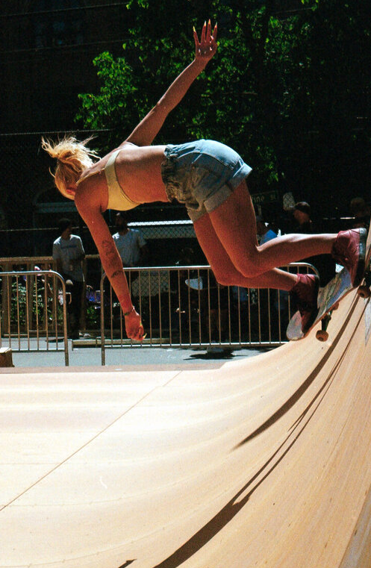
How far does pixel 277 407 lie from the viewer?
4394mm

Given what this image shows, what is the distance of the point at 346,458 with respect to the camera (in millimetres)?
2395

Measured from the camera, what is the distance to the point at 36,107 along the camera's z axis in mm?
25998

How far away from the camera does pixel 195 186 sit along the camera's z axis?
12.4ft

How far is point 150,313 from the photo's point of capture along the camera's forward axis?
1042 centimetres

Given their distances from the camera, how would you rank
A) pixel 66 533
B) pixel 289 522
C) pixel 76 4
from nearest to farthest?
pixel 289 522
pixel 66 533
pixel 76 4

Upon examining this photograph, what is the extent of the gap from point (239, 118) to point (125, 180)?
536 inches

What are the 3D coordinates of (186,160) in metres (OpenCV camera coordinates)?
(0.01, -0.61, 3.78)

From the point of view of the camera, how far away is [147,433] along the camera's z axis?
4964 millimetres

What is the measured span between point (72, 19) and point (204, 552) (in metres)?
25.4

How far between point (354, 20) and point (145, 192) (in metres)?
11.9

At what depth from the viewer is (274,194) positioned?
19440mm

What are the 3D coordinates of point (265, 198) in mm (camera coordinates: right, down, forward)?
(2033, -2168, 19464)

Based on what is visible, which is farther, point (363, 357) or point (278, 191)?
point (278, 191)

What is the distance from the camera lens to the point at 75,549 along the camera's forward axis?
3.10 meters

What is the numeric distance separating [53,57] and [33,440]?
74.8 feet

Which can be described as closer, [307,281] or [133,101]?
[307,281]

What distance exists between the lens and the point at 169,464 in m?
4.16

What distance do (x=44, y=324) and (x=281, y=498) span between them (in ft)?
26.7

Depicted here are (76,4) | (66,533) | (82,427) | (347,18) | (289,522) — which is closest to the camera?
(289,522)

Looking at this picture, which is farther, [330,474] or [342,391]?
[342,391]

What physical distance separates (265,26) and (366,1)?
2394 millimetres

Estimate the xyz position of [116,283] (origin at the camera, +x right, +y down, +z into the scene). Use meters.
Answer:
(-0.35, -0.01, 3.91)
